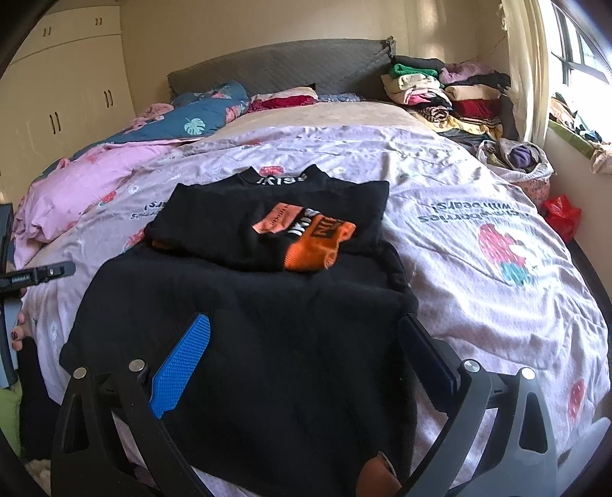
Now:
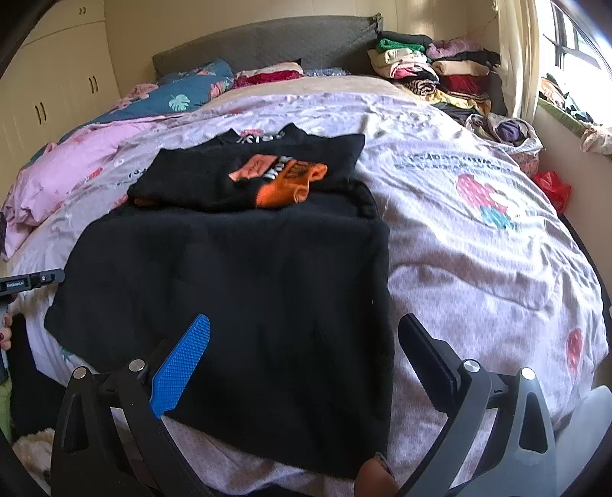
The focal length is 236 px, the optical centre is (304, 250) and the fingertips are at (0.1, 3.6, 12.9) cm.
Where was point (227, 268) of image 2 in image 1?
[259, 340]
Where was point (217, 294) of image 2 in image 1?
[251, 367]
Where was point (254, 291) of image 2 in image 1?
[288, 367]
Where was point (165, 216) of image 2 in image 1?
[188, 270]
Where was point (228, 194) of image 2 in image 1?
[253, 250]
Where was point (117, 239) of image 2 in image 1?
[137, 287]
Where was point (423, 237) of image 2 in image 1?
[449, 310]
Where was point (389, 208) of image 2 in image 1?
[416, 274]
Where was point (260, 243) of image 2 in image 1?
[293, 316]
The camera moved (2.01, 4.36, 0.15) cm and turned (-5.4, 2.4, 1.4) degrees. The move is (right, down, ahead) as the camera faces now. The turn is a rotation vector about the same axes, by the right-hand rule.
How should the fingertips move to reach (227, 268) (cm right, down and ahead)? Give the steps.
In image 1: (259, 340)
Lens distortion: too large to triangulate
Depth ≈ 18.7 cm
Right of the camera ≈ -6.4 cm
Down from the camera ≈ 1.4 cm
Offset = (right, down, depth) − fingertips = (-6.4, 1.4, 18.7) − (0.1, 3.6, 12.9) = (-6.5, -2.2, 5.8) cm
Would the fingertips close on that exact spot? no
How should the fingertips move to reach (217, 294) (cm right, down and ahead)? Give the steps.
In image 1: (251, 367)
Lens distortion: too large to triangulate
Depth ≈ 17.0 cm
Right of the camera ≈ -6.6 cm
Down from the camera ≈ 3.3 cm
Offset = (right, down, depth) − fingertips = (-6.6, 3.3, 17.0) − (0.1, 3.6, 12.9) = (-6.7, -0.3, 4.1) cm
Would the fingertips close on that exact spot? no
